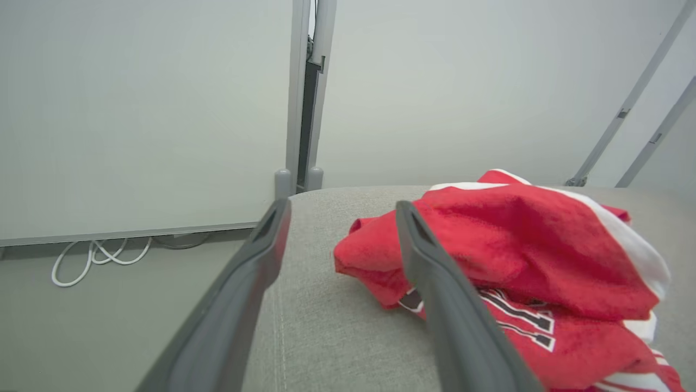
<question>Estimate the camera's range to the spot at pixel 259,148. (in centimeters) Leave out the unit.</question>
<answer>59.9</answer>
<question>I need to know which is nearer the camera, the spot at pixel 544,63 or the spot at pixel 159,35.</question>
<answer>spot at pixel 159,35</answer>
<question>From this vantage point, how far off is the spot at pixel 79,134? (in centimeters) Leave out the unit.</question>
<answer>47.5</answer>
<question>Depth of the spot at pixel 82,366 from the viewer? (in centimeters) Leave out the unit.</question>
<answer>44.6</answer>
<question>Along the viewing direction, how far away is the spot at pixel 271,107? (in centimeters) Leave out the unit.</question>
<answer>55.6</answer>
